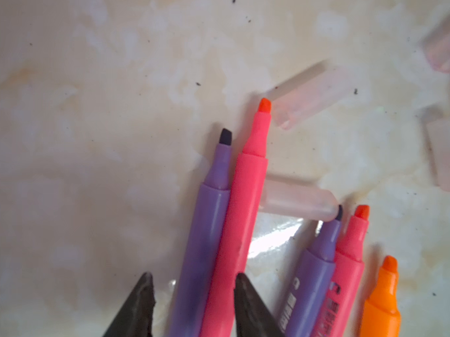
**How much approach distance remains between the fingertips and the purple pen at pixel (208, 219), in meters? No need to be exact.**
0.02 m

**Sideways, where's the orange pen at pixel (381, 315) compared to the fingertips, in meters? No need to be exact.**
Right: 0.10 m

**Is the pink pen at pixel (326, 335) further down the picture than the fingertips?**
Yes

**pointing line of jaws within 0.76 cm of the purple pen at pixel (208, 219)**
No

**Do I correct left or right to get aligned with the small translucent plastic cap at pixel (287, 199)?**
Right

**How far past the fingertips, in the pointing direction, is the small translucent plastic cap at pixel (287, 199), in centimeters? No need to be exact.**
3 cm

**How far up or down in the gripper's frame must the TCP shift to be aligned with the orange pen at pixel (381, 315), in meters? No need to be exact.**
Down: 0.03 m

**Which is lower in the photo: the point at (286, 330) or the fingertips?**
The point at (286, 330)

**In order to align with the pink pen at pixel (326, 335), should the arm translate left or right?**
Right

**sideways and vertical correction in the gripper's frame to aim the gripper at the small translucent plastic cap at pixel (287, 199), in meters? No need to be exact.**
Right: 0.05 m, up: 0.02 m

